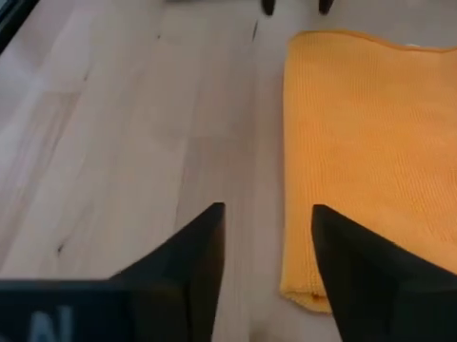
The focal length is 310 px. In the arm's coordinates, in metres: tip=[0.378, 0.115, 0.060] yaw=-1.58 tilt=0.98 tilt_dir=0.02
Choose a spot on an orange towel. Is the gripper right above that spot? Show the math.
Orange towel: pixel (407, 155)
Where the gripper would land: (268, 278)
Error right in the picture ≈ 0.095 m
Error up in the picture ≈ 0.077 m
Picture right, in the arm's axes = (cos(yaw), sin(yaw)) = (cos(-1.58), sin(-1.58)) = (-0.009, -1.000)
Picture up, in the arm's axes = (-sin(yaw), cos(yaw)) = (1.000, -0.009)
Move = error right * picture right + error up * picture up = 0.095 * (-0.009, -1.000) + 0.077 * (1.000, -0.009) = (0.076, -0.096) m
Target = tip + move = (0.378, 0.115) + (0.076, -0.096) = (0.454, 0.019) m
Distance to move = sqrt(0.076^2 + (-0.096)^2) = 0.122 m
Lined up (within 0.02 m)? 0.122 >= 0.02, so no
